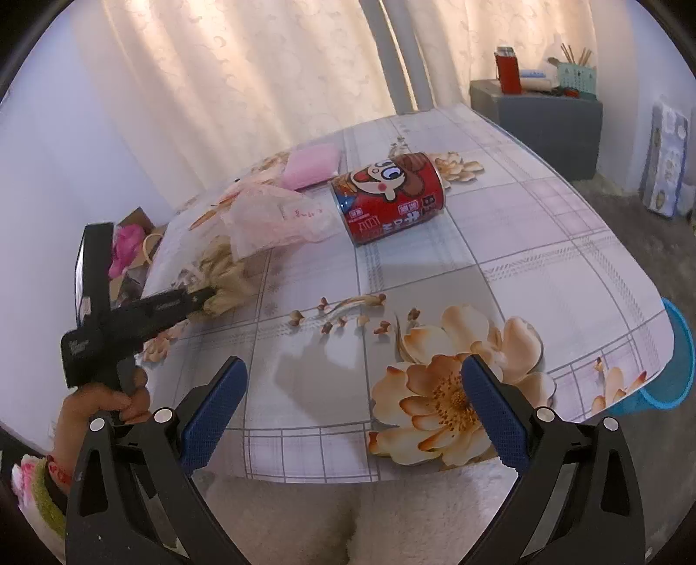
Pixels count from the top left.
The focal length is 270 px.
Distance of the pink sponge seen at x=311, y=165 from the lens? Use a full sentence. From the viewpoint of this photo, the pink sponge seen at x=311, y=165 is 33.6 cm away.
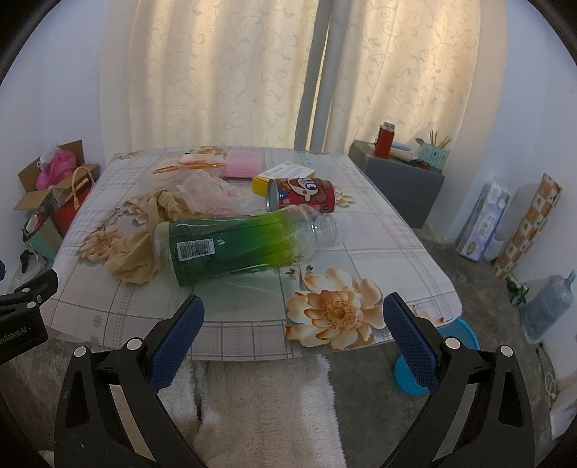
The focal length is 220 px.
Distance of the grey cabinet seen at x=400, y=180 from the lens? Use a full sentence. From the viewpoint of this photo, the grey cabinet seen at x=400, y=180 is 101.1 cm away.
